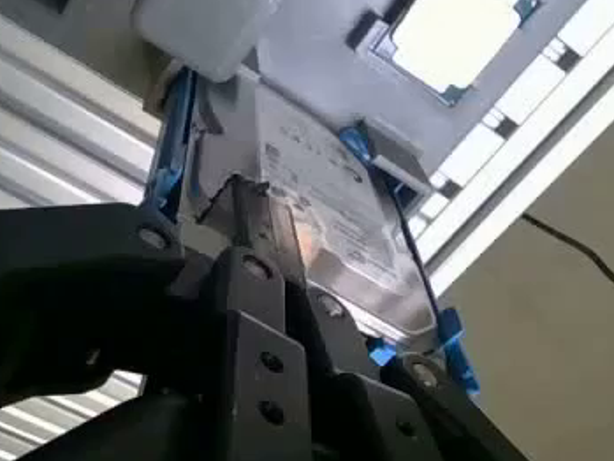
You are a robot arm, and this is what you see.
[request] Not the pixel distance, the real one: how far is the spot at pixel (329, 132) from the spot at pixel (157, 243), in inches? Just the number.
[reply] 8.2
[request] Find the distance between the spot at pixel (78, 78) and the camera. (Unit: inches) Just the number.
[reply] 12.2
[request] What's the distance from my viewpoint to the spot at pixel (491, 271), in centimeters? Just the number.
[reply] 140.6
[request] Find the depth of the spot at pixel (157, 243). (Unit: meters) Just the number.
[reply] 0.112
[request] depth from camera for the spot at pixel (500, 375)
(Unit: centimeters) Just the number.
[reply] 156.5
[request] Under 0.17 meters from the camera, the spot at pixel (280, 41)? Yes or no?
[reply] no
